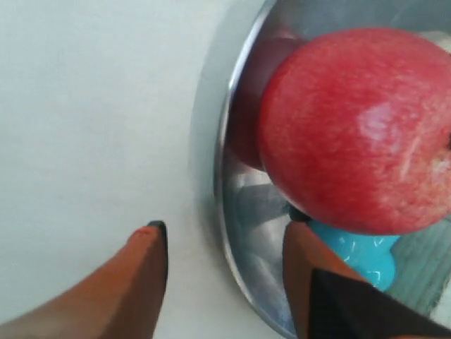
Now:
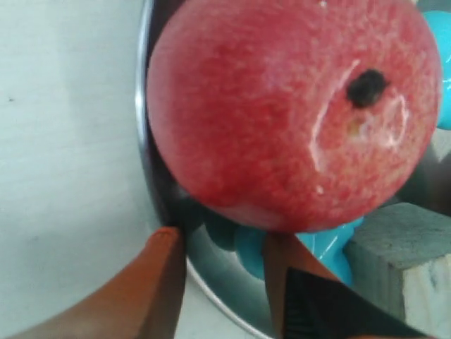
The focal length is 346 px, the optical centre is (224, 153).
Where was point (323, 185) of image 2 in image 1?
moved
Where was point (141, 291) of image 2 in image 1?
on the gripper
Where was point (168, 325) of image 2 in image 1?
on the gripper
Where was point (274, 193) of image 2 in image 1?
moved
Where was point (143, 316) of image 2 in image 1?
on the gripper
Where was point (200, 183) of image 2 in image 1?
moved
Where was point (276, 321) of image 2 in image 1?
on the gripper
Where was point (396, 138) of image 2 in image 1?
out of view
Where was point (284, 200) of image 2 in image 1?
moved
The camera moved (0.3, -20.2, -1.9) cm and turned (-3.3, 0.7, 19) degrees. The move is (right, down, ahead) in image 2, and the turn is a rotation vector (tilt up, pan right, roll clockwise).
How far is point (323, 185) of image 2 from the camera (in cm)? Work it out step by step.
Same point in image 1: it moved, so can't triangulate
Depth by eye ≈ 7.6 cm
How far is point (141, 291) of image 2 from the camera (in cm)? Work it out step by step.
Same point in image 1: it moves with the camera, so can't triangulate
Depth by eye ≈ 7.5 cm
